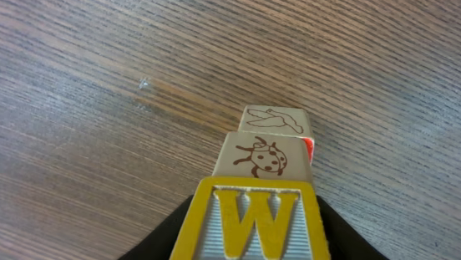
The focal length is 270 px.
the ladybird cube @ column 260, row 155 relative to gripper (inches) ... 0.1 to the right; 0.8 up; 0.0 forward
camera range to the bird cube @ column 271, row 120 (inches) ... 4.5
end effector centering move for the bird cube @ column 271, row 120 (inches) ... 0.3 to the right; 0.8 up
